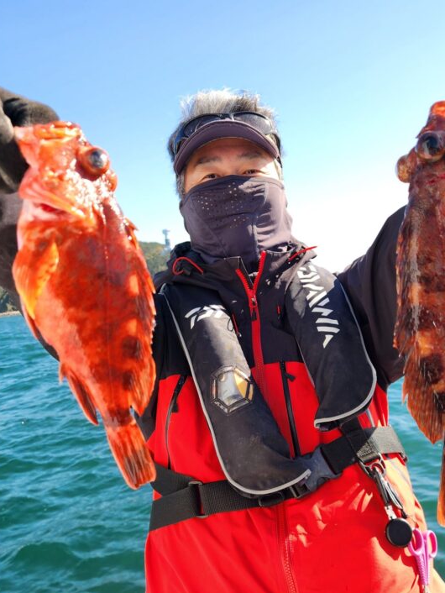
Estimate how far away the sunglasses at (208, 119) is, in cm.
93.0
